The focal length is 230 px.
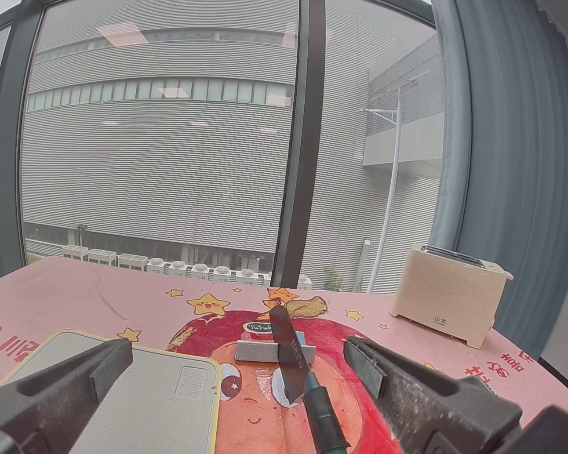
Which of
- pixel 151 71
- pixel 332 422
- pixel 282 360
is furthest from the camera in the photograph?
pixel 151 71

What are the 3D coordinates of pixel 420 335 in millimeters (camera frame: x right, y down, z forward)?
(297, 222, 443)

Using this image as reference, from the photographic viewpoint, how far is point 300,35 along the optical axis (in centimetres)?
76.9

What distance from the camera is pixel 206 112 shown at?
2.589 ft

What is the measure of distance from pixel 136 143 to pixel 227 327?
793mm

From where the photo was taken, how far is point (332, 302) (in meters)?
0.55

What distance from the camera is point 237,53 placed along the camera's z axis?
759 millimetres

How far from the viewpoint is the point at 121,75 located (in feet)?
2.27

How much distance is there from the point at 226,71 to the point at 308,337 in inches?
35.66

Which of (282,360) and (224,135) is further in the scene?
(224,135)

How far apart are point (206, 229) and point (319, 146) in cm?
53.8

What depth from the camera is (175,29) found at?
696mm

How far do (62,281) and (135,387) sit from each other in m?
0.36

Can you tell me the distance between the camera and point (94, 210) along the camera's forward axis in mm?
774

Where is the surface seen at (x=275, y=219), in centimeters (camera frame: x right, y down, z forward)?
(-3.3, -2.8, 90.6)

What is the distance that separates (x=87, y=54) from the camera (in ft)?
2.08

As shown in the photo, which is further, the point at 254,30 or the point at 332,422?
the point at 254,30

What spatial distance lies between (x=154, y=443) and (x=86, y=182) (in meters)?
1.02

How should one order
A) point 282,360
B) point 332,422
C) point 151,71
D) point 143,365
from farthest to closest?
point 151,71, point 282,360, point 143,365, point 332,422

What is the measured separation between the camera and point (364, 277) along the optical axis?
1017mm

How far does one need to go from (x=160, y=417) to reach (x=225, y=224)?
74.3 centimetres

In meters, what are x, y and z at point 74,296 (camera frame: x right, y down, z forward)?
(-0.407, 0.139, 0.328)
